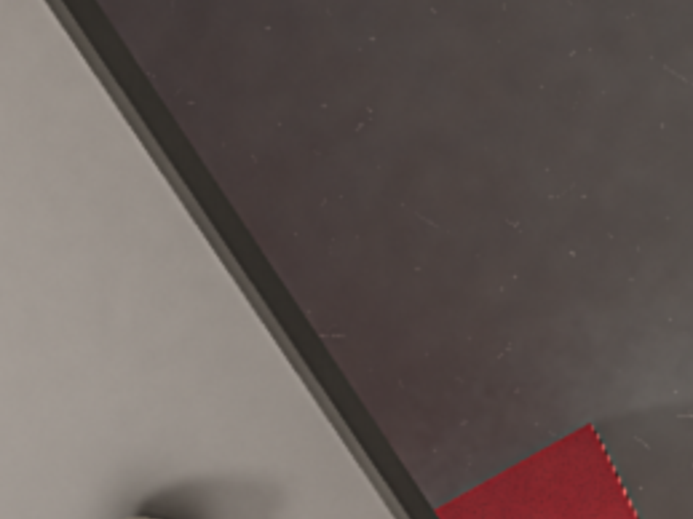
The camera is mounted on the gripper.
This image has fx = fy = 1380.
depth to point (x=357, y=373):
101.8 cm
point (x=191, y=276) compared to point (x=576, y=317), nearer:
Point (x=191, y=276)
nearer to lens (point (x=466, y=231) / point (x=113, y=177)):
Point (x=113, y=177)
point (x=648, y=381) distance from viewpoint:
102.6 cm
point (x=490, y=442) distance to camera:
103.7 cm
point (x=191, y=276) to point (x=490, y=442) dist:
81.6 cm
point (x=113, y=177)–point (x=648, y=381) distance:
83.8 cm
